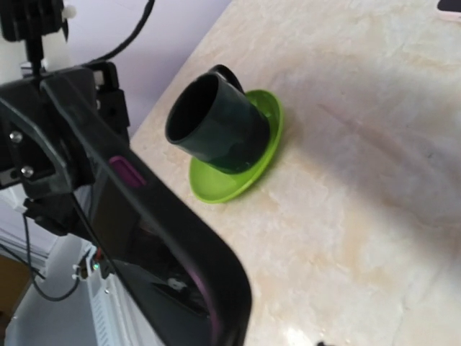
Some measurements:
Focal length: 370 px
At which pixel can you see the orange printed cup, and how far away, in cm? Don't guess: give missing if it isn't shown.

missing

